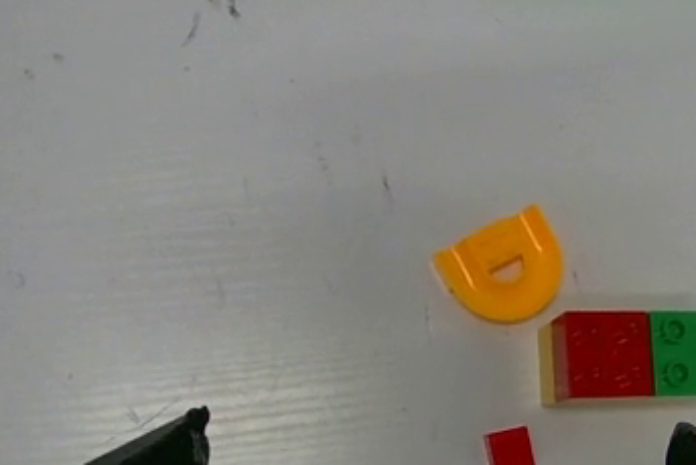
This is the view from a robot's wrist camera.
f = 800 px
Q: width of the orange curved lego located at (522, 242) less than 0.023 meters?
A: no
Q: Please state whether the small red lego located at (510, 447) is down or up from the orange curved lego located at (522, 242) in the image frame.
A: down
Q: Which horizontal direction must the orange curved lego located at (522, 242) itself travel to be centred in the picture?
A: left
